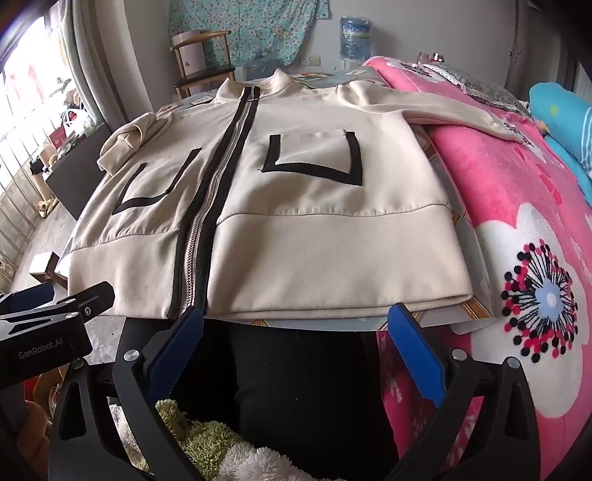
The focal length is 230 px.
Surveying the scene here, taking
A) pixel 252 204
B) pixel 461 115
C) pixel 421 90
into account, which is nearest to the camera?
pixel 252 204

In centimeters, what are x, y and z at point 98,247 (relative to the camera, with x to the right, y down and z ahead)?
(-24.5, 0.3, 21.0)

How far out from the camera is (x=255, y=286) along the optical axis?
0.176 metres

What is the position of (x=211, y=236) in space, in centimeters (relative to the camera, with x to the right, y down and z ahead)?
(-7.3, -0.8, 19.7)

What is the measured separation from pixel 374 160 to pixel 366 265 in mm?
138

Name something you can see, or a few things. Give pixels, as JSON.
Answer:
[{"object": "pink flowered blanket", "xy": [518, 229]}]

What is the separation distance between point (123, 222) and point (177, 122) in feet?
1.020

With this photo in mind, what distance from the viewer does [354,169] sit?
24.0 cm

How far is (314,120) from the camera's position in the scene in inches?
12.82

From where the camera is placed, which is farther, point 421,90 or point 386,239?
point 421,90

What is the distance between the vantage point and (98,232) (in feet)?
0.734

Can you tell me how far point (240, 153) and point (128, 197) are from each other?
0.171 m

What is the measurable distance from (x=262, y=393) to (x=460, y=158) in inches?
15.99

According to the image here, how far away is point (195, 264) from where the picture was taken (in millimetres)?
185

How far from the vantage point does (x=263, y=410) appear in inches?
6.75

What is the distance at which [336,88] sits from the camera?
1.315 ft

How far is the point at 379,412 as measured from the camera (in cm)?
16.8

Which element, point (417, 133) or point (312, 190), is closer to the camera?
point (312, 190)
